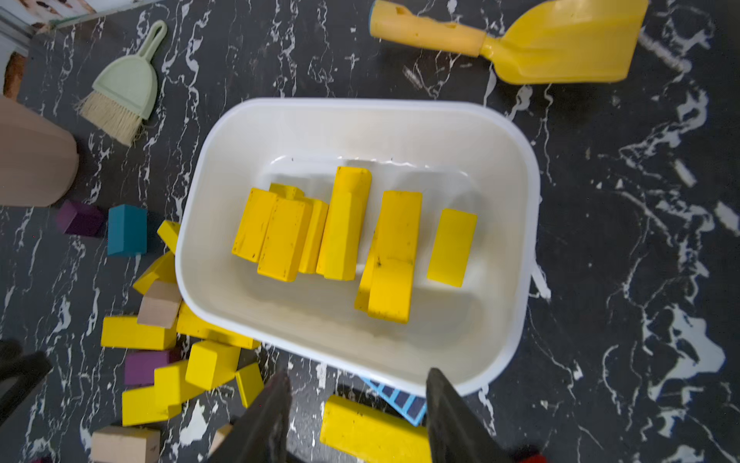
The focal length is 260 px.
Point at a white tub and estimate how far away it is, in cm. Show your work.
Pixel: (451, 151)
Opposite edges: (185, 210), (532, 262)
Size in pixels = √((532 − 185)² + (262 − 210)²) = 351 px
Actual size ≈ 24.4 cm
Distance = focal length × actual size / size in pixels = 260 × 24.4 / 351 = 18.1 cm
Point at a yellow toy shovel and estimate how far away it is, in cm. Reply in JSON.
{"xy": [571, 41], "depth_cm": 19.8}
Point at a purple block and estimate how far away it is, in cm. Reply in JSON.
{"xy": [81, 219], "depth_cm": 30.5}
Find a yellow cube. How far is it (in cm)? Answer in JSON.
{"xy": [260, 203], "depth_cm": 23.0}
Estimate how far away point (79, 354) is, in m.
0.307
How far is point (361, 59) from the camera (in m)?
0.261
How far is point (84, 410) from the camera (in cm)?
29.4
